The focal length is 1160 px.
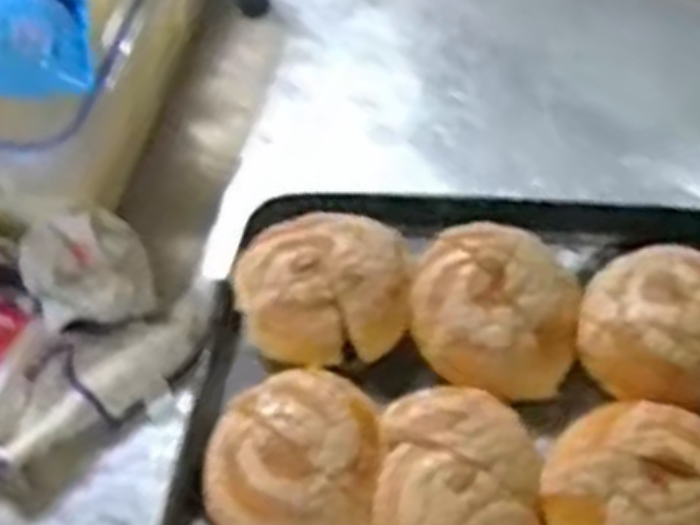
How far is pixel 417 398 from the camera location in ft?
2.506

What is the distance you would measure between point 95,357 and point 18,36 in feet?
0.780

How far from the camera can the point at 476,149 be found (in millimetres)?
968

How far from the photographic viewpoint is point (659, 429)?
720 mm

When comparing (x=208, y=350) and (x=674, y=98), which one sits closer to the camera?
(x=208, y=350)

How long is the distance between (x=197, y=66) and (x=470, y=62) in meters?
0.244

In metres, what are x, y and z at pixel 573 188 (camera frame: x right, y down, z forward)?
(0.181, -0.060, 0.934)

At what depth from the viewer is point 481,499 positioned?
2.345 feet

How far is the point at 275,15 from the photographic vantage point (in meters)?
1.065

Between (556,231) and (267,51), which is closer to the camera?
(556,231)

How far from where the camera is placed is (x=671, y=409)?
73.7 centimetres

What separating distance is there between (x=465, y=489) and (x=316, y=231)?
220 mm

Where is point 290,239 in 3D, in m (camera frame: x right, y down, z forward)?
(-0.043, -0.017, 0.830)

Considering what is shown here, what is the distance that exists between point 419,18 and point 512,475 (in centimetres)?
46.1

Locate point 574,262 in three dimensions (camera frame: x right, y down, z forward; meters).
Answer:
(0.167, 0.000, 0.859)

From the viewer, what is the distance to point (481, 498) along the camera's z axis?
71.5 cm

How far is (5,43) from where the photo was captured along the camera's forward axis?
79.1cm

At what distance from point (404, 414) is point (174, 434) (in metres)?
0.172

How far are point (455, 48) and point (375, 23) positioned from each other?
7.5 cm

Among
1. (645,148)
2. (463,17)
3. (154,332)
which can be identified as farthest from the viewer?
(463,17)

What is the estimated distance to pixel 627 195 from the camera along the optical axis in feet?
3.000

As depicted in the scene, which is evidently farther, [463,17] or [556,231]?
[463,17]

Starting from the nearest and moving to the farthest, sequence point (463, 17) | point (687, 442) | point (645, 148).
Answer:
1. point (687, 442)
2. point (645, 148)
3. point (463, 17)
